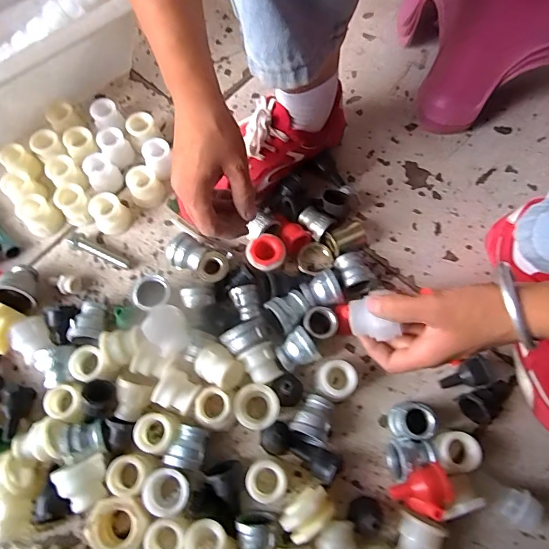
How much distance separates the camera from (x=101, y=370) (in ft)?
1.42

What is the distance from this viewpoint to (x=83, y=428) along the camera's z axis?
41.3cm

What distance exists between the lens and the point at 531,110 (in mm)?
585

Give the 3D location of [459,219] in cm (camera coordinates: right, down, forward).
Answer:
(23.0, -6.8, 52.8)

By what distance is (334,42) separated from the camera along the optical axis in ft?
1.20

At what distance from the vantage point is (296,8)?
29.8 centimetres

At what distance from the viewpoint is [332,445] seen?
43.2 cm

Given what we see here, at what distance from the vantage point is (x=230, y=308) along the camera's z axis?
1.606ft

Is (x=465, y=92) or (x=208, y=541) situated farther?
(x=465, y=92)

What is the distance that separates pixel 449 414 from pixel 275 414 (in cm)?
19.2

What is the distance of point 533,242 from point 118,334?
389 mm

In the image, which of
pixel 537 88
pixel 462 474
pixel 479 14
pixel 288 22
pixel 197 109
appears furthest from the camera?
pixel 537 88

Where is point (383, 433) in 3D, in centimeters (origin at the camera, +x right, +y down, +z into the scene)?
(11.3, 16.6, 43.7)

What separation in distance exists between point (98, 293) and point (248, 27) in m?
0.34

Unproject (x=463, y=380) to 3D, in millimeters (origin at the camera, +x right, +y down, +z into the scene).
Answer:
(197, 111, 440)

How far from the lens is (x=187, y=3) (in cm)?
32.9

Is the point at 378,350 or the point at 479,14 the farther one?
the point at 479,14

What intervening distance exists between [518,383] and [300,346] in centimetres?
23.2

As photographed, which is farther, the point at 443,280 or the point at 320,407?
the point at 443,280

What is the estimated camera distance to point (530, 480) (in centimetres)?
42.5

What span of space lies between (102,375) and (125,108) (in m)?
0.37

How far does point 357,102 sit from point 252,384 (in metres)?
0.41

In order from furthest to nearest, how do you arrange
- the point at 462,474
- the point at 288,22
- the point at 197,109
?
the point at 462,474, the point at 197,109, the point at 288,22
